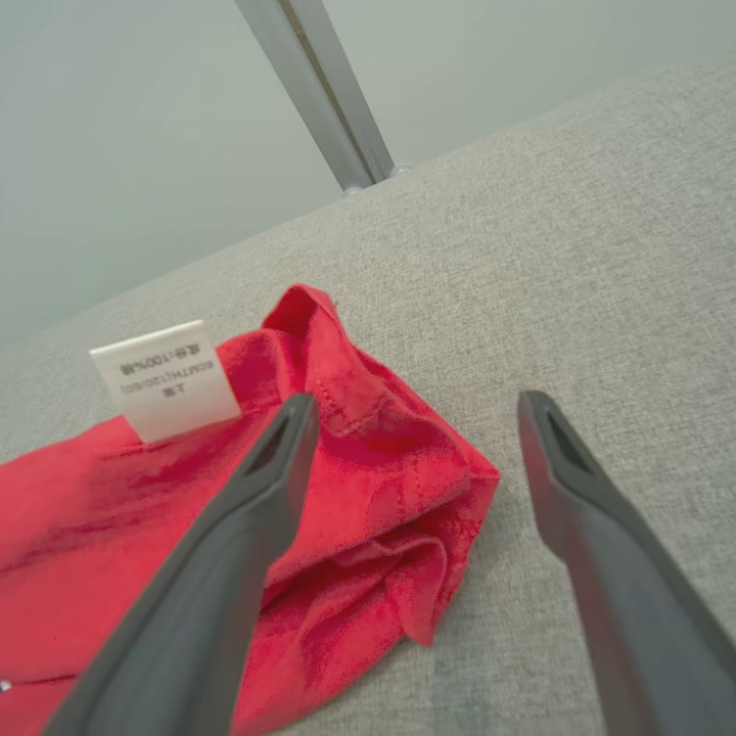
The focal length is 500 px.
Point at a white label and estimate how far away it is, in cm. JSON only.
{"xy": [164, 371], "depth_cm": 12.3}
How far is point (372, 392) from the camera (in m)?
0.113
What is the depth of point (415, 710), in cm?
12.9
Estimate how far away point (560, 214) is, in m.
0.231
